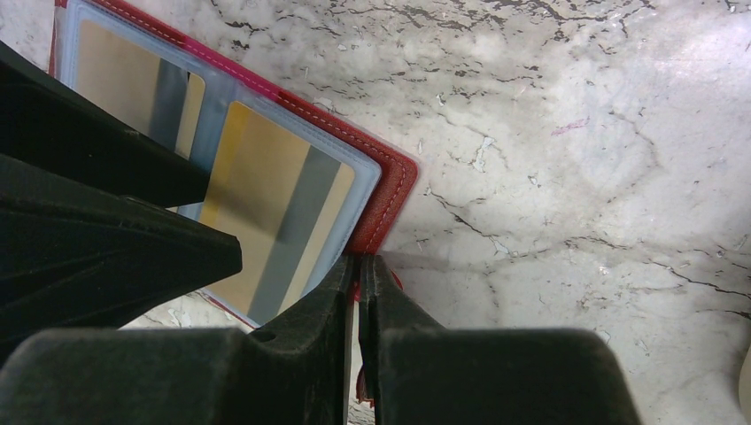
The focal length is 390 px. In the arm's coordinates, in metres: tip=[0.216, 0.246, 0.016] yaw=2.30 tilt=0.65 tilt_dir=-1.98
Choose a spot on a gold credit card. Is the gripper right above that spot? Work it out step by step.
Gold credit card: at (280, 185)
Going straight down, the gripper lands at: (365, 257)
Offset right in the image ≈ -0.029 m
Offset up in the image ≈ 0.030 m
Image right, in the arm's axes = (cos(yaw), sin(yaw)) = (cos(2.30), sin(2.30)) = (-0.666, 0.746)
Image up, in the arm's axes = (-sin(yaw), cos(yaw)) = (-0.746, -0.666)
Move = offset right · image right + offset up · image up = -0.029 · (-0.666, 0.746) + 0.030 · (-0.746, -0.666) = (-0.003, -0.042) m
New position = tip + move = (0.216, 0.246) + (-0.003, -0.042) = (0.213, 0.204) m
Distance to move = √((-0.003)² + (-0.042)²) = 0.042 m
Lined up (within 0.02 m)? 0.042 ≥ 0.02, so no
